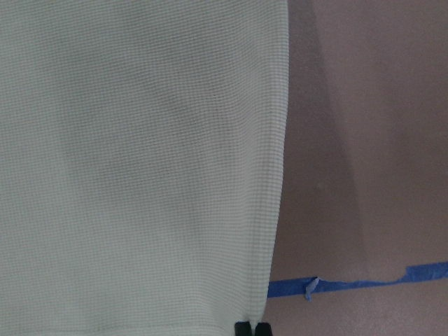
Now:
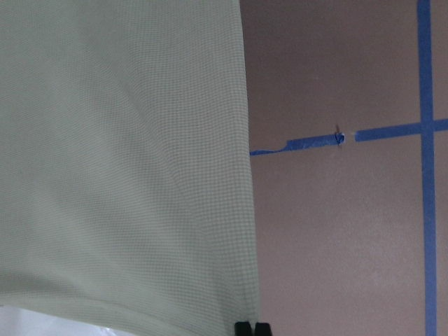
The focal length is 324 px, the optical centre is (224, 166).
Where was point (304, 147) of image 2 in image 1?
[432, 276]
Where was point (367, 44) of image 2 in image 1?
out of view
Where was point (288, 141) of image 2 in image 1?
[408, 268]
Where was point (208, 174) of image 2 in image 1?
out of view
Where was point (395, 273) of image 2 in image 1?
out of view
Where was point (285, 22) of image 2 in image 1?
[400, 93]
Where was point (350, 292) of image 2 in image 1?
out of view
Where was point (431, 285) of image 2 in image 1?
out of view
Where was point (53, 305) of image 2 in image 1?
out of view
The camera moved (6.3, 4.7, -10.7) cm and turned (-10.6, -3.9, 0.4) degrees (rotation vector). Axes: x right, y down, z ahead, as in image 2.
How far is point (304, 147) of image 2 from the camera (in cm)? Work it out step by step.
Same point in image 1: (432, 276)
Lens distortion: small
Without the rotation = (432, 276) rotated by (10.6, 3.9, -0.4) degrees = (455, 214)
Parallax in x = 455 − 304 = 151 px
Pixels from centre = 455 − 224 = 231 px
Depth = (focal length × move right − pixels from centre × move ahead) ÷ parallax = (324 × 6.3 − 231 × (-10.7)) ÷ 151 = (2041.2 − (-2471.7)) ÷ 151 = 4512.9 ÷ 151 = 29.9 cm
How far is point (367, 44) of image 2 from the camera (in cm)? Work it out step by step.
Same point in image 1: out of view, so can't triangulate
Depth ≈ 27.2 cm
